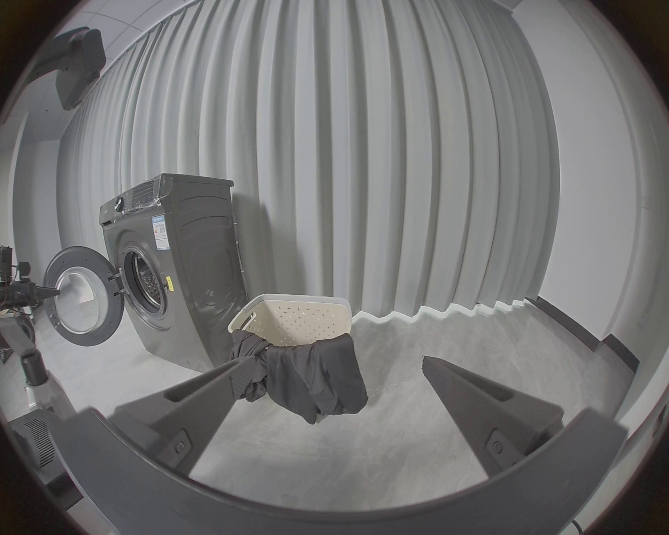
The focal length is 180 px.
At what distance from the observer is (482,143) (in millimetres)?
747

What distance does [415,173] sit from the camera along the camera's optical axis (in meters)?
0.849

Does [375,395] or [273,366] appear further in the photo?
[375,395]

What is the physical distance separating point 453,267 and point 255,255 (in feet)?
3.902

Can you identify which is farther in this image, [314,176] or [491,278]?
[491,278]

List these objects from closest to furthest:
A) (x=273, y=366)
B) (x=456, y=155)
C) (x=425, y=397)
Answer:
(x=273, y=366), (x=425, y=397), (x=456, y=155)

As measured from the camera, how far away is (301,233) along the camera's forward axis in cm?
101.1

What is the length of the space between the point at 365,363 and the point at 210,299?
2.407 feet

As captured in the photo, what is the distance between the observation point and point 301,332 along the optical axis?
747mm

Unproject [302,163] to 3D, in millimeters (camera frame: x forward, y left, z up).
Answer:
(869, 171, 546)

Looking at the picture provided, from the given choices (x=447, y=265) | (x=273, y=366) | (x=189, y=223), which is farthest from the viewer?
(x=447, y=265)

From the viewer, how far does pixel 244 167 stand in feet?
2.792

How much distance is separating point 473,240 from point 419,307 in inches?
21.70

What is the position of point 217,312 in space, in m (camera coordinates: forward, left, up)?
(0.680, 0.499, -0.192)

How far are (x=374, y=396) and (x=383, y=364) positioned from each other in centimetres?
17.9

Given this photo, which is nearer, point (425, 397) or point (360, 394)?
point (360, 394)

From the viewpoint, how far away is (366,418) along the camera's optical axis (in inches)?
20.78

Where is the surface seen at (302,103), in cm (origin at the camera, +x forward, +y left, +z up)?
(74.8, 17.2, 86.6)

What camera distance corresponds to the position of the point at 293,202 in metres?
0.964

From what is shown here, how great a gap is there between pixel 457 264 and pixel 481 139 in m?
0.783

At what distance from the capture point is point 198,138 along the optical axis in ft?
2.694

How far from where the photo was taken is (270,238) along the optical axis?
95.6cm

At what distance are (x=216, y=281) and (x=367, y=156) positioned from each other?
0.949 metres
